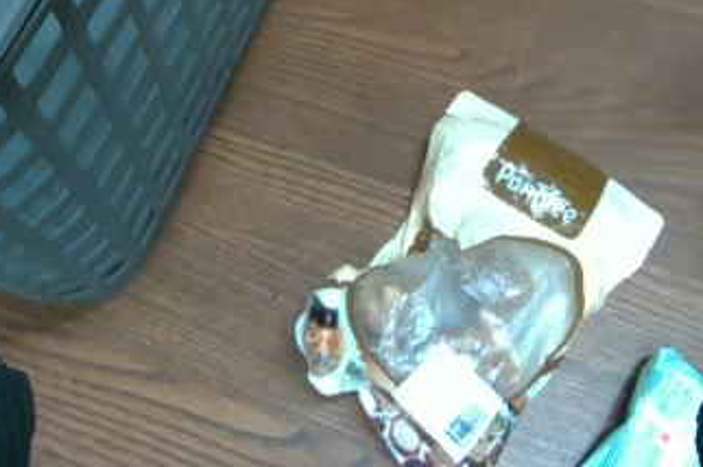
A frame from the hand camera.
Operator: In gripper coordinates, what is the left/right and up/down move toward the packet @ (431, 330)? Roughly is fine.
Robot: Shift 0.04 meters to the right and 0.19 meters down.
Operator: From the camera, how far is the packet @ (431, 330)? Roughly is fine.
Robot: That's 0.39 meters.
